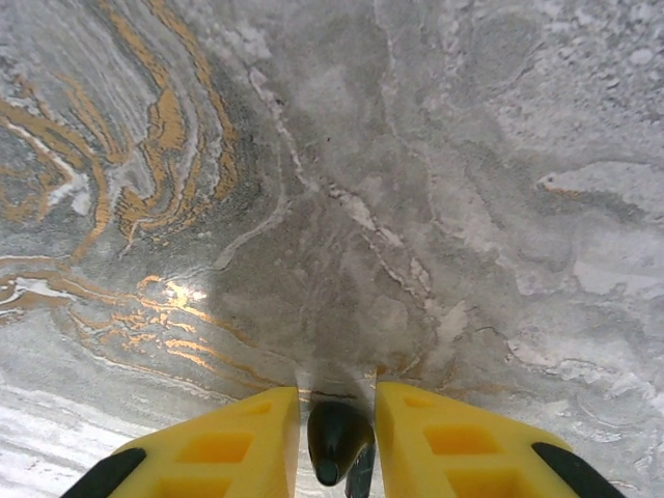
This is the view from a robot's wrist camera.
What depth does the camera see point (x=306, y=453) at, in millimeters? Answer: 100mm
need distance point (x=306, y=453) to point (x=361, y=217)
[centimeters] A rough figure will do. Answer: 6cm
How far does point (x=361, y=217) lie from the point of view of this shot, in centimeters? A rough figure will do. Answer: 8cm
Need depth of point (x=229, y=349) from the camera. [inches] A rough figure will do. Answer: 3in
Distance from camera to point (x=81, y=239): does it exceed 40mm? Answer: yes
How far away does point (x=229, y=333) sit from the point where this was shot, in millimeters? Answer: 86mm
